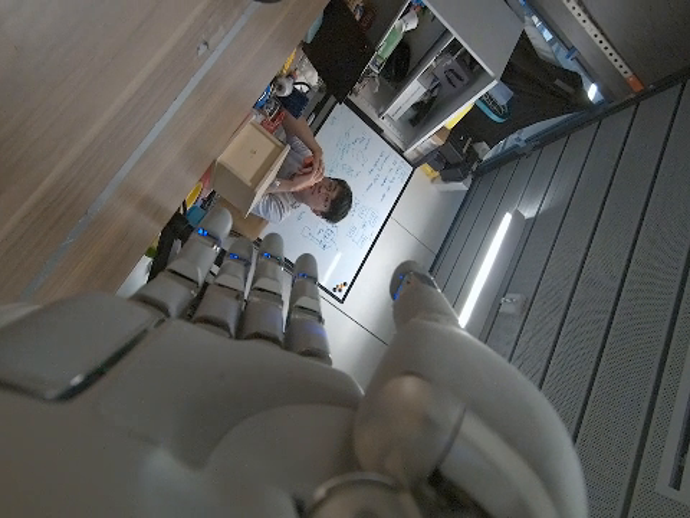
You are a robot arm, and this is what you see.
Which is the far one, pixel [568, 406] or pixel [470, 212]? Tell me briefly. Looks like pixel [470, 212].
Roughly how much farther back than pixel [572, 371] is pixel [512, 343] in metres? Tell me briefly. Approximately 0.33m.
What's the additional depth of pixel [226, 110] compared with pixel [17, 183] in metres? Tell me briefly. 0.28m, approximately.
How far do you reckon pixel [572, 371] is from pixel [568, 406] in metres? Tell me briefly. Best guess: 0.15m.
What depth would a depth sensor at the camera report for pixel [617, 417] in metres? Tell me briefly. Approximately 1.25m.
